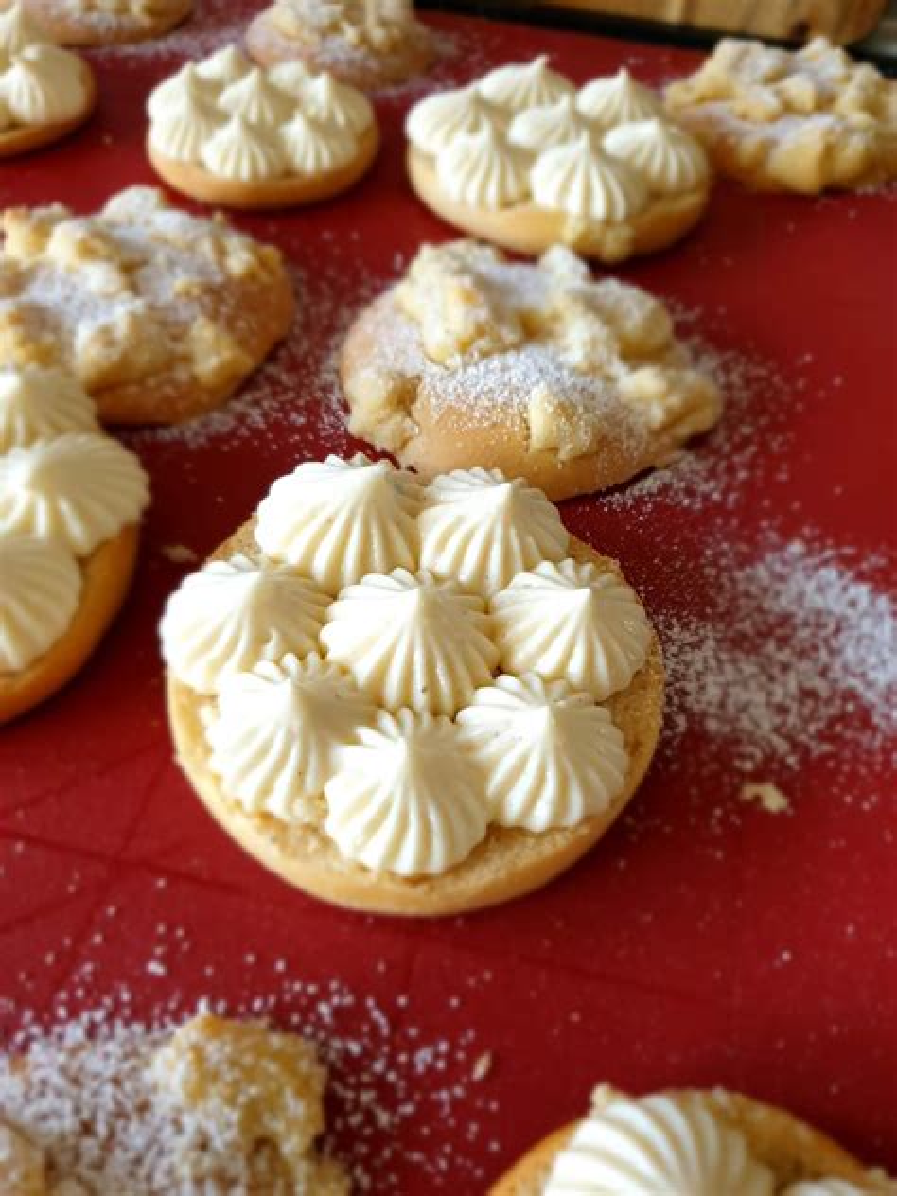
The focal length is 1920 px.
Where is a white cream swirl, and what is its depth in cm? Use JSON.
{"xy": [411, 640], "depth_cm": 33.8}
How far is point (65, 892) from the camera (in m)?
0.353
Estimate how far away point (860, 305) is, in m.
0.486
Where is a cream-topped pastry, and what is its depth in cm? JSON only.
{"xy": [411, 685], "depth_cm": 34.2}
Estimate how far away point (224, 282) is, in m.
0.452
